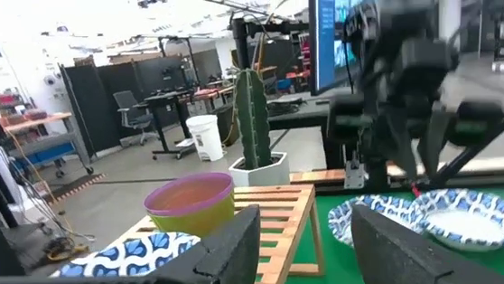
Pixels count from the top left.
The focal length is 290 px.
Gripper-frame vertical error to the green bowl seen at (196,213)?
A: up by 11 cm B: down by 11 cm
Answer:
B
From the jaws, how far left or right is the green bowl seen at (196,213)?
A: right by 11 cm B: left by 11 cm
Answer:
B
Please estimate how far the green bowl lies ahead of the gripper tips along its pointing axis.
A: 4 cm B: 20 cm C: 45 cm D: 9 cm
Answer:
B
